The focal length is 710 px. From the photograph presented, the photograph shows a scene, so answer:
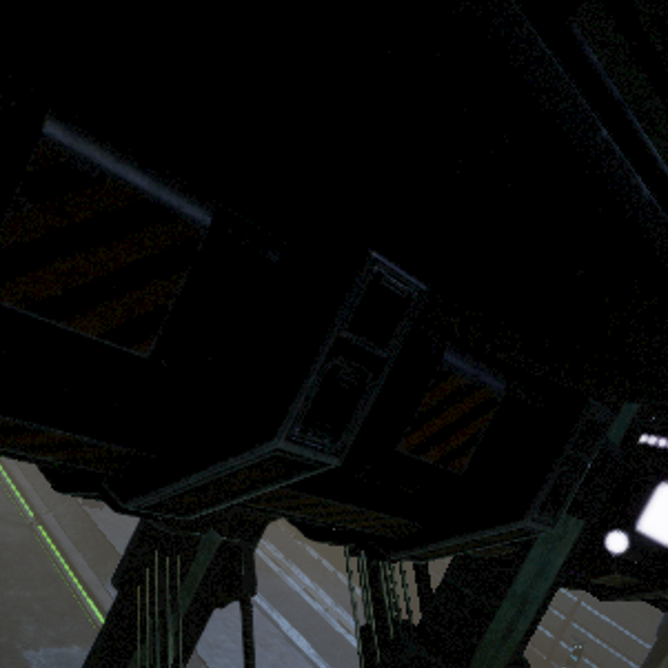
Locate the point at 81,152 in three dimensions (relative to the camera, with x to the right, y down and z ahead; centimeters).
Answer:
(-47, -33, 135)

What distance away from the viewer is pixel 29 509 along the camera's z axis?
93.8ft

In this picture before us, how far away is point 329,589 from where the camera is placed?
34.1m

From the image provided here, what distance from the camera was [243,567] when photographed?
5883 mm

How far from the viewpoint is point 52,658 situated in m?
19.9

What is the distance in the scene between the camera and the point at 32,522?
27704 mm

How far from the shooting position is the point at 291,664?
80.0ft

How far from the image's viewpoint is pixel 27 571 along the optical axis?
2413 cm

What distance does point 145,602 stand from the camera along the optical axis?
529 centimetres

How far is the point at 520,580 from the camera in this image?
382 cm
